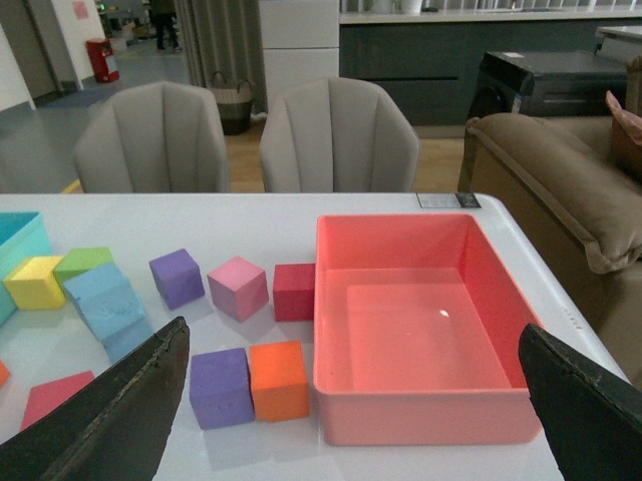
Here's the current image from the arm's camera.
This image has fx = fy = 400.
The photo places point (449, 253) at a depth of 65.0 cm.
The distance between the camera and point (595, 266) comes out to 90.4 cm.
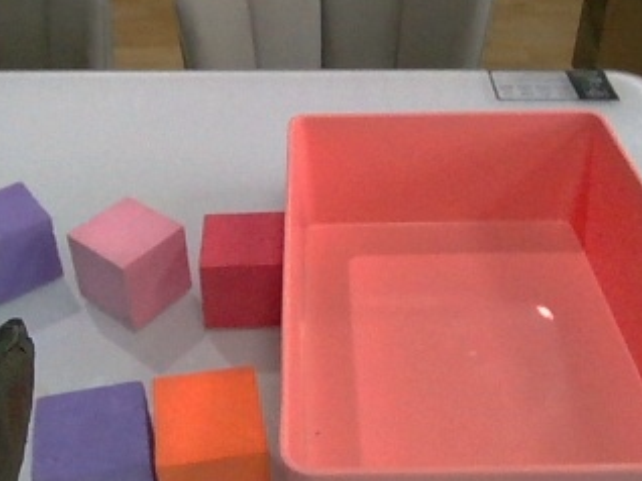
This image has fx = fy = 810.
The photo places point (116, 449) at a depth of 42.5 cm.
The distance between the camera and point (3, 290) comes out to 59.7 cm.
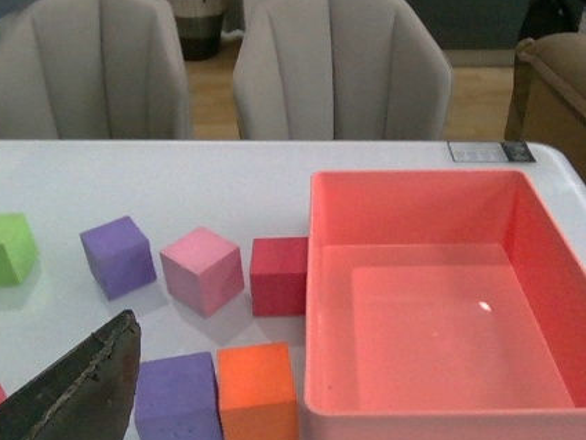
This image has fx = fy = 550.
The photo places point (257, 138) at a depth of 113.5 cm.
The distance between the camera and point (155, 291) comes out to 62.5 cm.
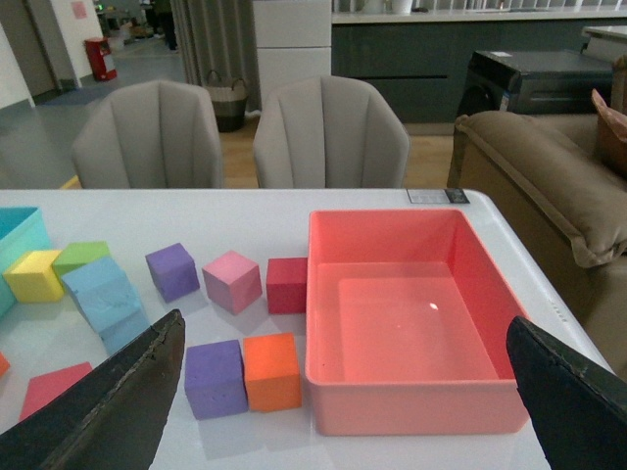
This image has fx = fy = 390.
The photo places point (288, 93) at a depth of 117.2 cm.
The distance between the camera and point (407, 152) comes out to 115.7 cm.
